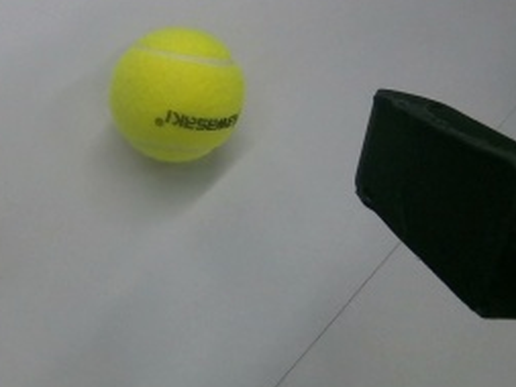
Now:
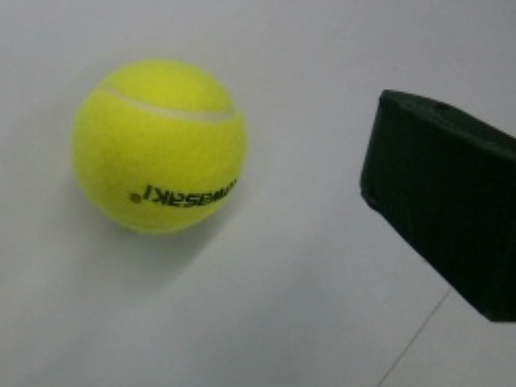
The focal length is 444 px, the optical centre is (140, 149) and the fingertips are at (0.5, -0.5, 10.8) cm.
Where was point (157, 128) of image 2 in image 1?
[175, 67]
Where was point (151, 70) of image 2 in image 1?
[170, 31]
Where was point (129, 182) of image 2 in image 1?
[155, 109]
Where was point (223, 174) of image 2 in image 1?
[226, 105]
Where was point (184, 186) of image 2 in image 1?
[196, 111]
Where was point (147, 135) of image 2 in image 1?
[167, 72]
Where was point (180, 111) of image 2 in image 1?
[192, 56]
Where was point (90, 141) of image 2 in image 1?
[125, 82]
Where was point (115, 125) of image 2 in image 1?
[143, 67]
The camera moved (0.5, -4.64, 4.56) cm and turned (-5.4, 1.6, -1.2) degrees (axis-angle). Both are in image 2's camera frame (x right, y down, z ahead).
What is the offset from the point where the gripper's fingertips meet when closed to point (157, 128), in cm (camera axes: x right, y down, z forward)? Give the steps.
Same point in image 1: (175, 67)
Lens distortion: small
Corrected for the turn = (175, 67) rotated by (5.4, -1.6, 1.2) degrees = (165, 24)
Parallax in y = 24 − 128 = -104 px
Pixels from centre = 24 − 149 = -125 px
Depth = (focal length × move down − pixels from centre × move ahead) / parallax = (444 × (-4.64) − (-125) × 4.56) / (-104) = (-2060.16 − (-570)) / (-104) = -1490.16 / (-104) = 14.3 cm
Right of the camera = (x − centre x) × depth / focal length = (157 − 140) × 14.3 / 444 = 0.5 cm
Down from the camera = (y − centre y) × depth / focal length = (128 − 149) × 14.3 / 444 = -0.7 cm
Offset = (right, down, depth) − fingertips = (0.5, -0.7, 14.3) − (0.5, -0.5, 10.8) = (0.0, -0.2, 3.5) cm
Between the fingers? no
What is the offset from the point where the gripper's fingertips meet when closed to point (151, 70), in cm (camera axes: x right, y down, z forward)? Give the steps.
Same point in image 1: (170, 31)
Lens distortion: small
Corrected for the turn = (170, 31) rotated by (5.4, -1.6, 1.2) degrees = (161, -14)
Parallax in y = -14 − 70 = -84 px
Pixels from centre = -14 − 149 = -163 px
Depth = (focal length × move down − pixels from centre × move ahead) / parallax = (444 × (-4.64) − (-163) × 4.56) / (-84) = (-2060.16 − (-743.28)) / (-84) = -1316.88 / (-84) = 15.7 cm
Right of the camera = (x − centre x) × depth / focal length = (151 − 140) × 15.7 / 444 = 0.4 cm
Down from the camera = (y − centre y) × depth / focal length = (70 − 149) × 15.7 / 444 = -2.8 cm
Offset = (right, down, depth) − fingertips = (0.4, -2.8, 15.7) − (0.5, -0.5, 10.8) = (-0.1, -2.3, 4.9) cm
Between the fingers? no
